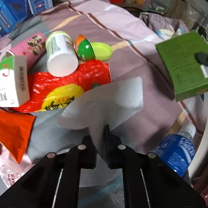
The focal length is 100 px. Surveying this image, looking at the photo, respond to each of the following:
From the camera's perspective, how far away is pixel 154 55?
19.6 cm

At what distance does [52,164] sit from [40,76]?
0.486 feet

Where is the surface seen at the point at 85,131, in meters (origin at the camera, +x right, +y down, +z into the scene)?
(-0.026, 0.038, 0.132)

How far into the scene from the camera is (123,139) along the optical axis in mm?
133

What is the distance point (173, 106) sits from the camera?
158 millimetres

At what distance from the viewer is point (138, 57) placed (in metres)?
0.187

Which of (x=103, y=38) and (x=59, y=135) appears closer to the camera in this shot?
(x=59, y=135)

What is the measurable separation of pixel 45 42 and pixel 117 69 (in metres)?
0.166

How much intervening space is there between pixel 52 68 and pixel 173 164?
199 millimetres

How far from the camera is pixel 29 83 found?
0.428ft

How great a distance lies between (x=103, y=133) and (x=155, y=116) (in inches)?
3.73

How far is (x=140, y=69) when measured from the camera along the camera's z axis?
17.6cm

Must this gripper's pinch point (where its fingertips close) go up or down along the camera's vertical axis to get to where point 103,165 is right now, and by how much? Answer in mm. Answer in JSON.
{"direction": "down", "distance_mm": 47}

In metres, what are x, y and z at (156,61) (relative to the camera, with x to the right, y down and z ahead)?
(0.122, -0.098, 0.189)

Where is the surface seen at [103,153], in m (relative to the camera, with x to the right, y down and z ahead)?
(-0.001, 0.053, 0.097)

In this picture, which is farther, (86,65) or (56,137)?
(86,65)

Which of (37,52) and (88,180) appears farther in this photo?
(37,52)

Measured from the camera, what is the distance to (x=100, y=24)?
226 millimetres

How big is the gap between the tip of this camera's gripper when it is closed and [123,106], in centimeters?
4.5

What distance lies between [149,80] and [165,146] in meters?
0.122

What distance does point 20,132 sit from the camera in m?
0.106

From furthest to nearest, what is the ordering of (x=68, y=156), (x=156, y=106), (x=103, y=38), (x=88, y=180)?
(x=103, y=38), (x=156, y=106), (x=88, y=180), (x=68, y=156)

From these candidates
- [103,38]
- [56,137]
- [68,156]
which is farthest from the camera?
[103,38]

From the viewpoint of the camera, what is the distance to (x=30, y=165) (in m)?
0.101

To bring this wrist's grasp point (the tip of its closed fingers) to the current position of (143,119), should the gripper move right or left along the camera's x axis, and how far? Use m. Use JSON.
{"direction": "right", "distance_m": 0.068}

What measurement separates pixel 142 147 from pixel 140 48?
21.4 centimetres

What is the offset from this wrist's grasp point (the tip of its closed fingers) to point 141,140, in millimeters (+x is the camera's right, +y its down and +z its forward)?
(63, 20, 4)
